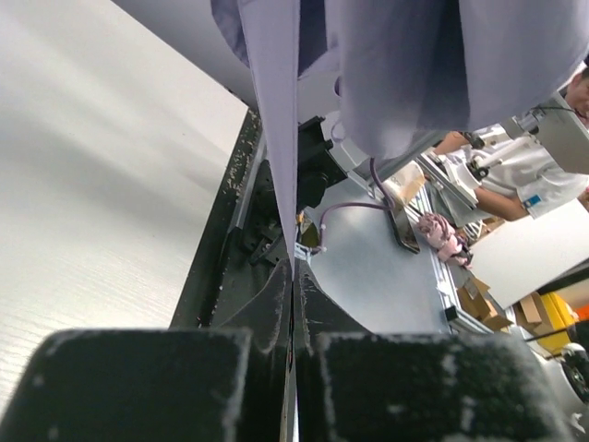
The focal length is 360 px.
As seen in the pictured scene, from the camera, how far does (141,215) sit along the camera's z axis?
1.286 ft

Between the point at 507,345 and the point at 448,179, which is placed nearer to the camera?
the point at 507,345

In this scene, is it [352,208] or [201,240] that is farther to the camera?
[352,208]

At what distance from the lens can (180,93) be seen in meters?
0.561

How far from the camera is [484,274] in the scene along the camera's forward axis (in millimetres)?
3647

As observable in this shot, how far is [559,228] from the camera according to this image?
322.8 centimetres

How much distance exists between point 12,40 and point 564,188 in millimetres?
1559

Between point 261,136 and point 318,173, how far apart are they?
264 mm

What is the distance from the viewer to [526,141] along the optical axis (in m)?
1.245

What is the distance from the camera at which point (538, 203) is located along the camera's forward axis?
50.29 inches

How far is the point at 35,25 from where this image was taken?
43.9 cm

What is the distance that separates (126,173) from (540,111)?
902 millimetres

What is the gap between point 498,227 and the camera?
3509mm

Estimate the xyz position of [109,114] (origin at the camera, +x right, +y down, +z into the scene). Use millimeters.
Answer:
(-230, -132, 440)

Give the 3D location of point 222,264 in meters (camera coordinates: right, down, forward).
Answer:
(-0.087, 0.052, 0.430)

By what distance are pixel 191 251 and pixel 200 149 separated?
17.7cm

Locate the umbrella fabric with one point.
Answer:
[276, 112]

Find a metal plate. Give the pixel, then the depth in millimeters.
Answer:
(377, 278), 640 millimeters

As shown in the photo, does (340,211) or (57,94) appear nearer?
(57,94)
